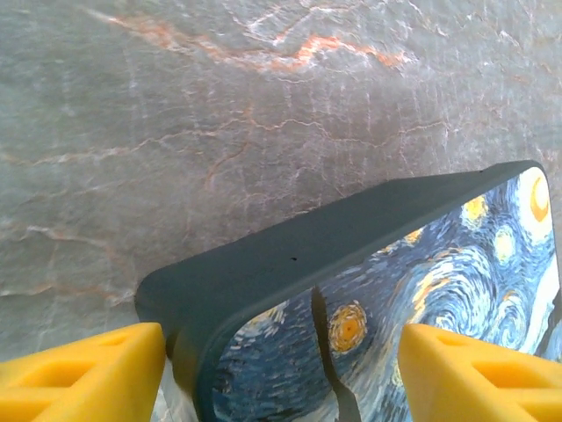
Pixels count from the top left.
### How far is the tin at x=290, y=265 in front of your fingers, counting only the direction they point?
1.2 cm.

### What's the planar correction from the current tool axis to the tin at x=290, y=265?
Right: 0.2 cm / up: 1.6 cm.

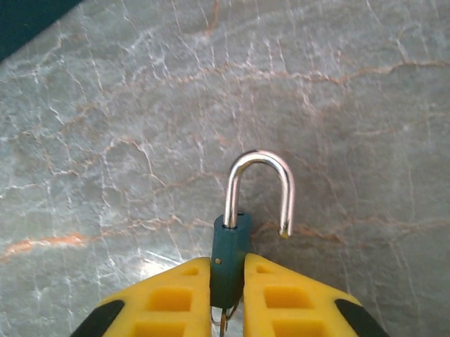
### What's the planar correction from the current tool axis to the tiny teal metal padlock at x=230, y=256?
Right: 0.0 cm / up: 1.0 cm.

